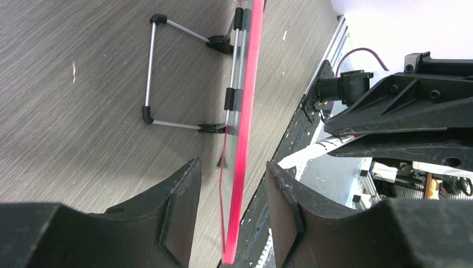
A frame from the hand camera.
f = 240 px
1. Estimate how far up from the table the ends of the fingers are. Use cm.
The tips are 22.3 cm up.
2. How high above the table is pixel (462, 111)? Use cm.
It's 32.3 cm up.
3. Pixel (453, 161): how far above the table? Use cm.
It's 31.9 cm up.
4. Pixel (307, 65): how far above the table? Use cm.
Its height is 0.0 cm.
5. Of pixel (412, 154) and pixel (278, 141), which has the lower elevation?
It's pixel (278, 141).
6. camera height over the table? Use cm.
The camera is at 33.1 cm.
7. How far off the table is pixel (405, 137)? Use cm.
It's 29.3 cm up.
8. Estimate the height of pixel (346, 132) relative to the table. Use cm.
It's 26.1 cm up.
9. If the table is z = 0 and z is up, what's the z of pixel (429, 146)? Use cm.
It's 30.7 cm up.
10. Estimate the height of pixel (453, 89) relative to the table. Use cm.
Its height is 31.7 cm.
